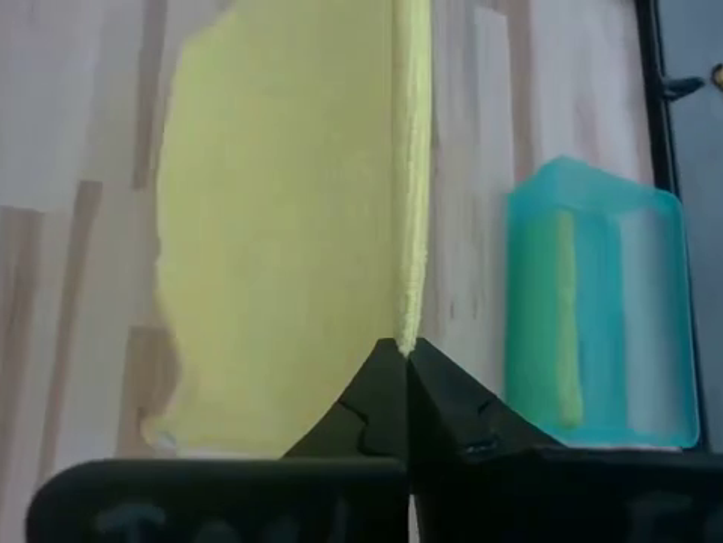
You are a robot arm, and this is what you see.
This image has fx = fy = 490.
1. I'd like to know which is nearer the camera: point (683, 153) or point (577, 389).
point (577, 389)
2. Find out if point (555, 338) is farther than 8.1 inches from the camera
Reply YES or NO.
YES
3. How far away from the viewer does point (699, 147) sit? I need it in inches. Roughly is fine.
91 inches
